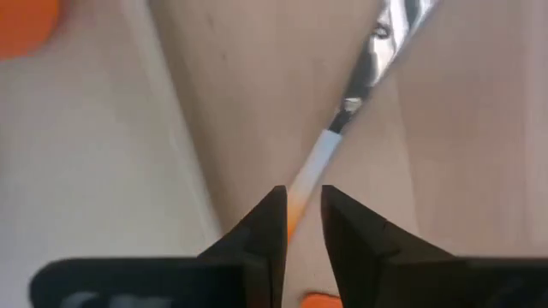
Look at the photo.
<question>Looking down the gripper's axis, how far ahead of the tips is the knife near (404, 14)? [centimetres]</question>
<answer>2.6</answer>
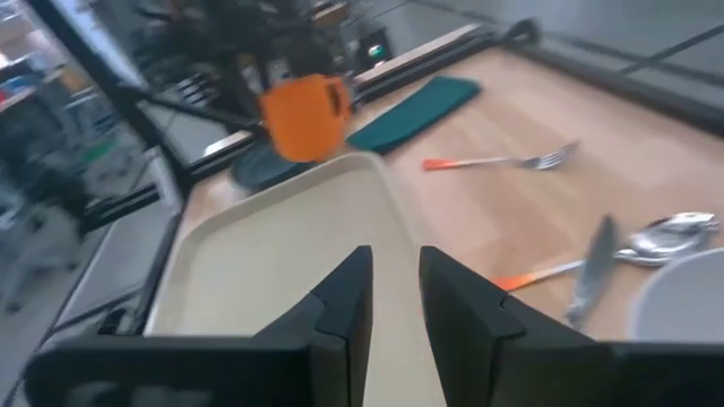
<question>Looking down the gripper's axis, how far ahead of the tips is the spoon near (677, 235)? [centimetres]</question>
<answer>17.0</answer>
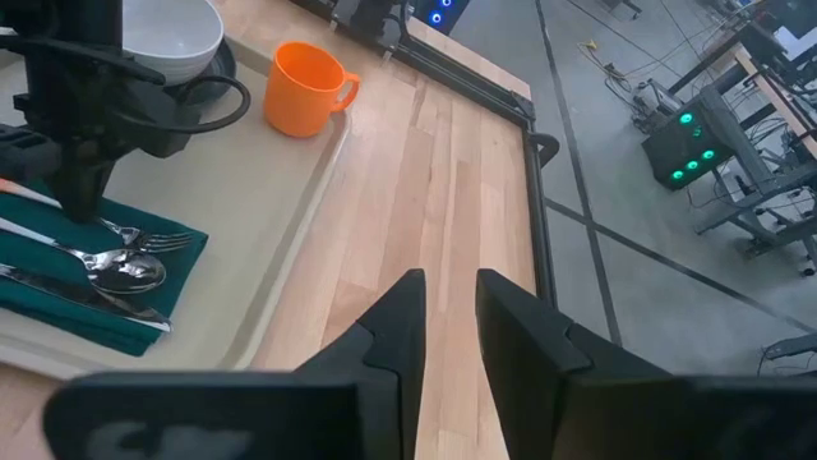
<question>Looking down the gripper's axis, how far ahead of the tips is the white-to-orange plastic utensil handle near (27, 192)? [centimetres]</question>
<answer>24.3</answer>
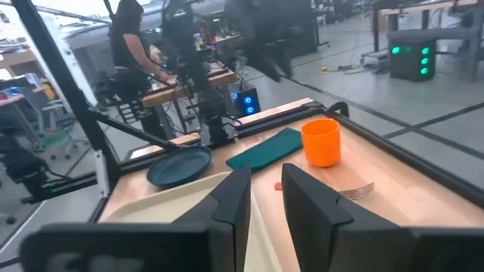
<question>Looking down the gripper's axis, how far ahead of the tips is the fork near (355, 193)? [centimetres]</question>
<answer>30.6</answer>
